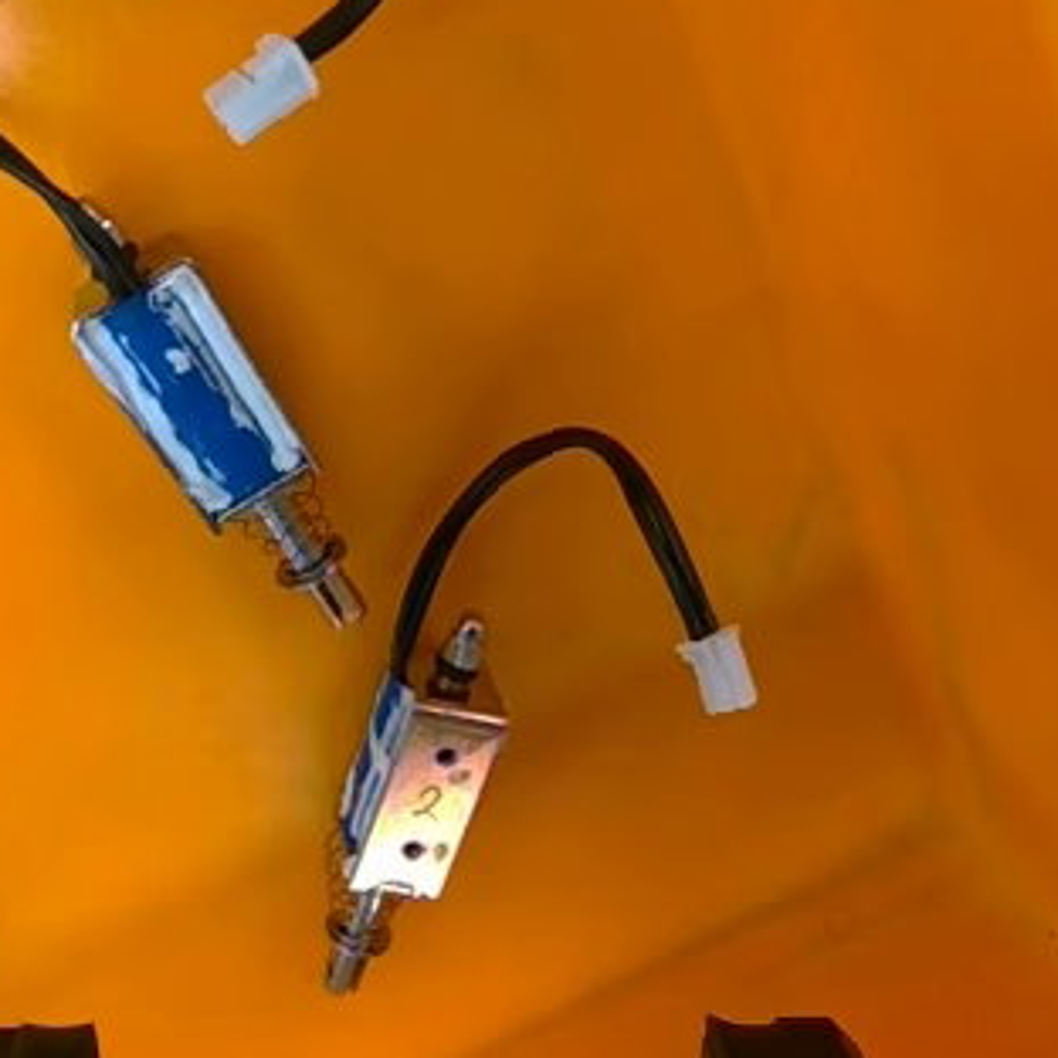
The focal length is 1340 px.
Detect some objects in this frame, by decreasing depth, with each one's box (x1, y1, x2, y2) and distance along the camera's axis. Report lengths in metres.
small metal solenoid: [326, 614, 509, 994], 0.173 m
small metal solenoid: [75, 264, 366, 627], 0.146 m

